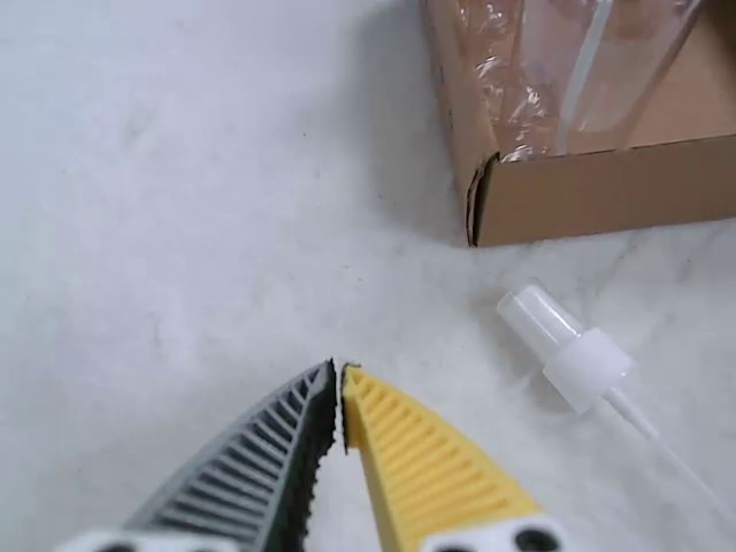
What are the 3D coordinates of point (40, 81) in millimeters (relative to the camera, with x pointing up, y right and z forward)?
(97, -162, 257)

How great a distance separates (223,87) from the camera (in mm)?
244

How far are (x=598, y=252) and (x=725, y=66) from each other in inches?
4.37

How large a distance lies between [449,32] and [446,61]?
10mm

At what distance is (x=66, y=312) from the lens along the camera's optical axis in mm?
195

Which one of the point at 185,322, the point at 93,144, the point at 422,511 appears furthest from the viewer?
the point at 93,144

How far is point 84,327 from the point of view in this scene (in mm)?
191

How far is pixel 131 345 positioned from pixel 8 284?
0.062 m

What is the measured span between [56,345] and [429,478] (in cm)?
15.8

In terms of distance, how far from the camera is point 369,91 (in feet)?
0.772

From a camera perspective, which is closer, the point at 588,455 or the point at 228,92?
the point at 588,455

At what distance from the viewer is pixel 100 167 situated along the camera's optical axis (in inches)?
8.94

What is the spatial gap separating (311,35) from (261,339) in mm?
159

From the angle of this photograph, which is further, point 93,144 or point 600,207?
point 93,144

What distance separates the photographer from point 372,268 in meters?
0.194

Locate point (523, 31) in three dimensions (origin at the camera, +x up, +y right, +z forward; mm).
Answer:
(114, 72, 242)

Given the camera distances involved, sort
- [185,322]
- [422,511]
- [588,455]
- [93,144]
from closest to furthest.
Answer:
[422,511], [588,455], [185,322], [93,144]

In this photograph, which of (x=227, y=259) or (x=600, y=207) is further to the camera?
(x=227, y=259)

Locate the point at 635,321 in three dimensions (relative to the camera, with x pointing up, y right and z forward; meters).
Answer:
(-0.015, 0.090, 0.177)

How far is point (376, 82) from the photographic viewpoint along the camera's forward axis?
0.238m

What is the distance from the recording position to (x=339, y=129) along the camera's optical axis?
226 mm

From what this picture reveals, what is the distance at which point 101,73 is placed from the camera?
0.837 feet

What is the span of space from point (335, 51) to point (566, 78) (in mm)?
107
